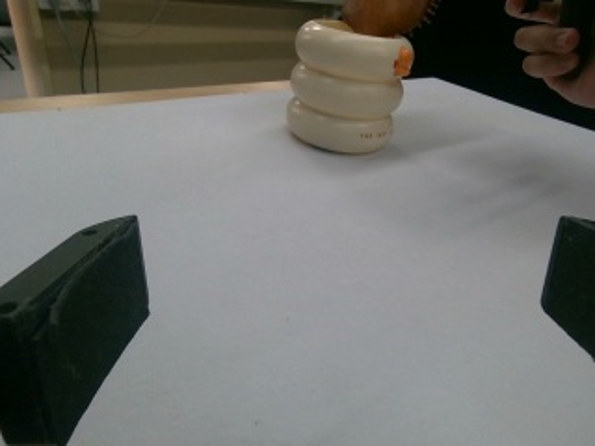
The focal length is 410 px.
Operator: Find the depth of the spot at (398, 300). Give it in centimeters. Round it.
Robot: 21 cm.
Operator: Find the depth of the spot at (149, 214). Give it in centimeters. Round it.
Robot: 25 cm.
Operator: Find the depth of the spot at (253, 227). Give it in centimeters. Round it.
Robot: 25 cm.
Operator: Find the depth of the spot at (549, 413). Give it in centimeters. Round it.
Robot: 17 cm.
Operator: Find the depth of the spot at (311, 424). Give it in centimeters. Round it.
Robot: 15 cm.
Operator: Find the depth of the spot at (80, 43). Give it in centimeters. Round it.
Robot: 134 cm.
